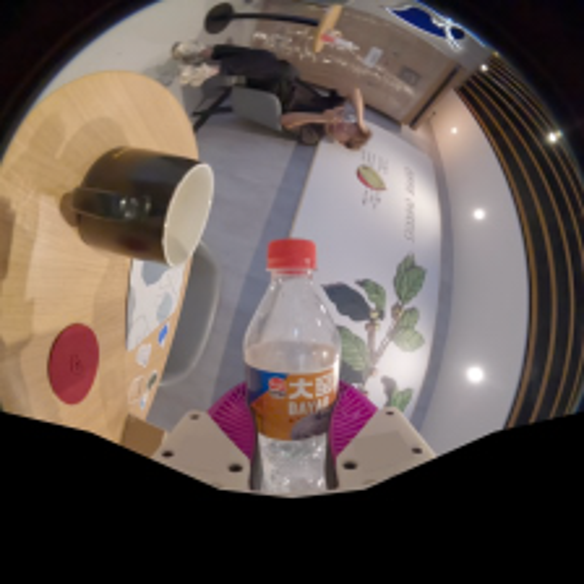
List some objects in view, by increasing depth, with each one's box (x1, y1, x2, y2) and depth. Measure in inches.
1. black mug: [70, 149, 214, 266]; 4.5 in
2. gray chair: [159, 242, 219, 388]; 42.7 in
3. gray chair: [229, 86, 282, 133]; 45.3 in

